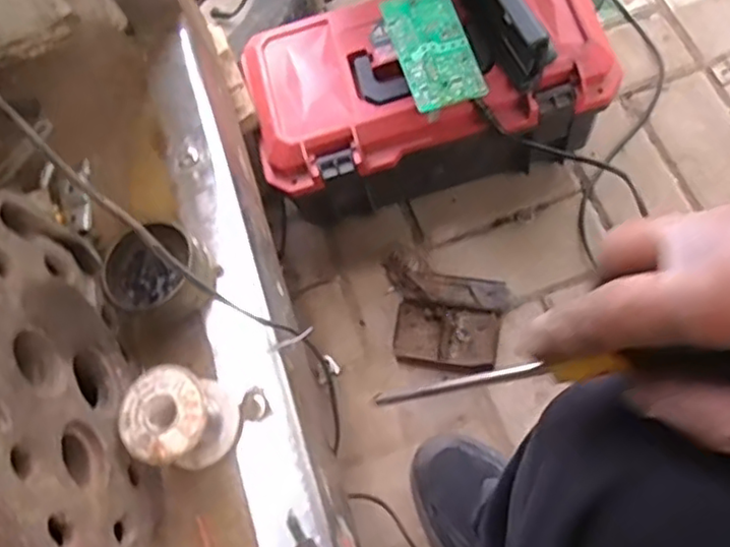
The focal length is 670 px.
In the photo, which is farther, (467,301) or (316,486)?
(467,301)

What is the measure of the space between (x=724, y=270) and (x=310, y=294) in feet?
2.059

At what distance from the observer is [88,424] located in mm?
374

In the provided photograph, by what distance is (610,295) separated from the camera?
209mm

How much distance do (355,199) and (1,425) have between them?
0.464 meters

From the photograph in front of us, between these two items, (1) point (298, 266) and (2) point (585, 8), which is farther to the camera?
(1) point (298, 266)

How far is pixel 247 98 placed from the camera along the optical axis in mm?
674

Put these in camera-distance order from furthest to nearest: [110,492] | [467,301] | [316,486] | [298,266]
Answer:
1. [298,266]
2. [467,301]
3. [316,486]
4. [110,492]

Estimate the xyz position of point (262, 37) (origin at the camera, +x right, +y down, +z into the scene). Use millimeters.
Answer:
(-106, -246, 700)

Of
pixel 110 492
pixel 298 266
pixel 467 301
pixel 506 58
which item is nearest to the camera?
pixel 110 492

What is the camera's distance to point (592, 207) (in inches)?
30.07

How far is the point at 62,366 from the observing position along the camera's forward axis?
0.370 metres

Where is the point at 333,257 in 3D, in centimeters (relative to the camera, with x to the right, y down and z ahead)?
(-3.6, -1.9, 79.1)

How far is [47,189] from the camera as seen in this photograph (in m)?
0.503

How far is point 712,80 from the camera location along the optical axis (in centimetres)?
79.1

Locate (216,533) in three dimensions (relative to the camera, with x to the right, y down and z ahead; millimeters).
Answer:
(-90, 157, 406)

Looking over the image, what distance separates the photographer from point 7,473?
29.5cm

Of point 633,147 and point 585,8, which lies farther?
point 633,147

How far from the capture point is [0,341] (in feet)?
1.060

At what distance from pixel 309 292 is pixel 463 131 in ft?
0.863

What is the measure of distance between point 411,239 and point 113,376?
0.427 metres

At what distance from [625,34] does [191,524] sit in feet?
2.458

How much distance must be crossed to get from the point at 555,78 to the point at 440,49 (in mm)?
116
